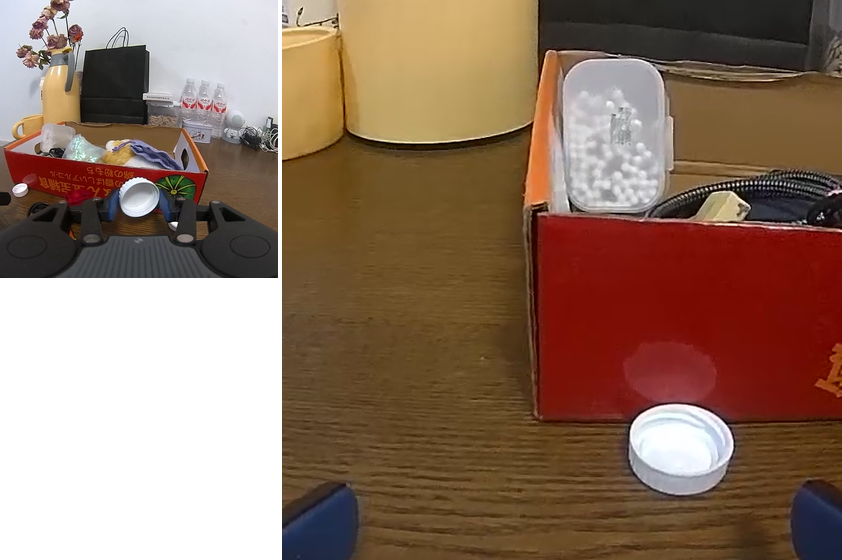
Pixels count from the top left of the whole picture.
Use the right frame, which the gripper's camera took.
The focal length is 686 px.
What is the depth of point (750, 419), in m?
0.212
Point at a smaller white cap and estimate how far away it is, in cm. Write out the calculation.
Location: (681, 447)
Edge pixels: (627, 450), (733, 450)
Size in pixels = 733 - 627 = 106 px
Real size ~ 3.1 cm
Distance = focal length * real size / size in pixels = 686 * 3.1 / 106 = 20.1 cm
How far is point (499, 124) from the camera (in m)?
0.442
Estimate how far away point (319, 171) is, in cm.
39.9
